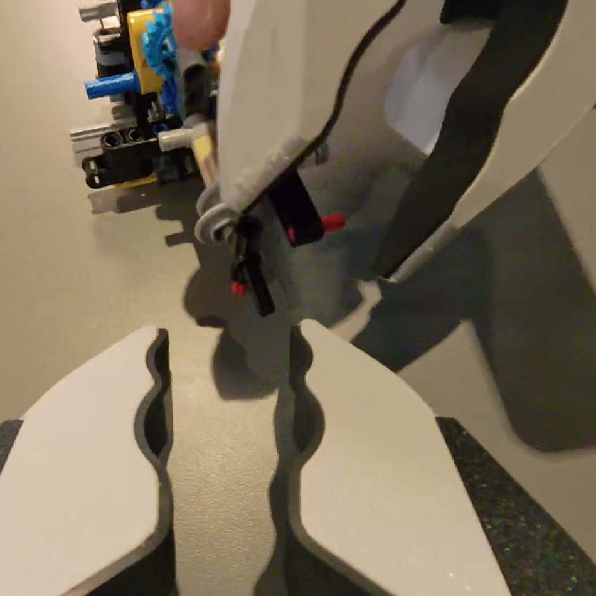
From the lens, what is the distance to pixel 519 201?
208 millimetres

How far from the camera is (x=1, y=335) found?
0.492 ft

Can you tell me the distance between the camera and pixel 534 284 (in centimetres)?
19.2

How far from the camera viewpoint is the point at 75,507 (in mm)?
68

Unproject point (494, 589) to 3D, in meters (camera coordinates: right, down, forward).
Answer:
(0.025, 0.038, 0.064)

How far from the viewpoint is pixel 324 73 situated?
3.59 inches

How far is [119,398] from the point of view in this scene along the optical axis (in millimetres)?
93

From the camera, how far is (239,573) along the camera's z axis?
0.13 meters

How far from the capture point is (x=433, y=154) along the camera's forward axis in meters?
0.13

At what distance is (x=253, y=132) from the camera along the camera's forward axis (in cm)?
9.5
